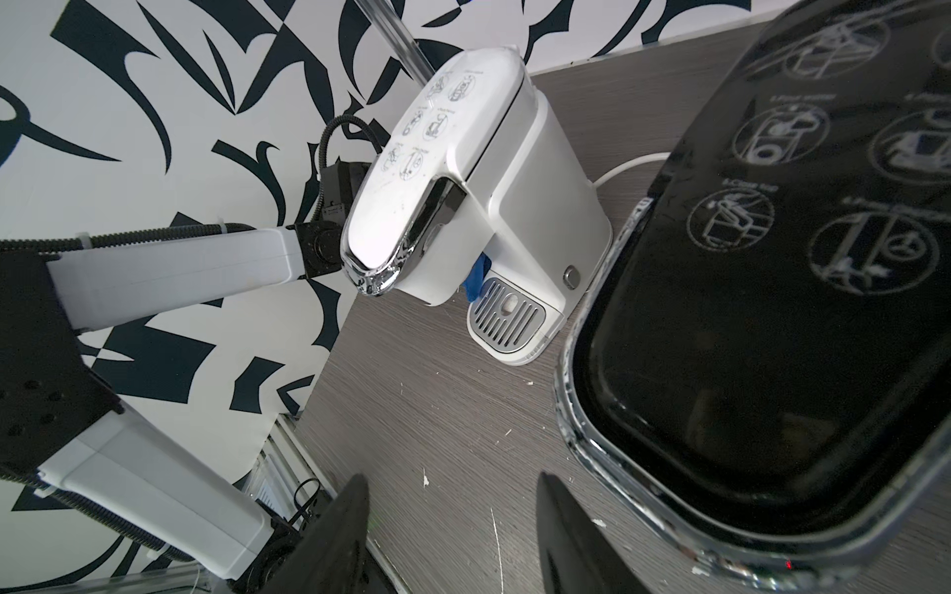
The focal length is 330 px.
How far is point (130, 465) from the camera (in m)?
0.27
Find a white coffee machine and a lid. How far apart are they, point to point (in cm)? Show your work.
White coffee machine: pixel (477, 184), depth ≈ 23.1 cm
Lid: pixel (444, 130), depth ≈ 23.4 cm
Difference in the image plane ≈ 4.3 cm
Depth difference = 23.4 − 23.1 = 0.3 cm
Straight-line distance = √(difference in the image plane² + depth difference²) = √(4.3² + 0.3²) = 4.3 cm
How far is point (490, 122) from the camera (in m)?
0.23
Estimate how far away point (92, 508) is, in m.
0.26
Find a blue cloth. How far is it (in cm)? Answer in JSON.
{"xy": [473, 295], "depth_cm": 43.8}
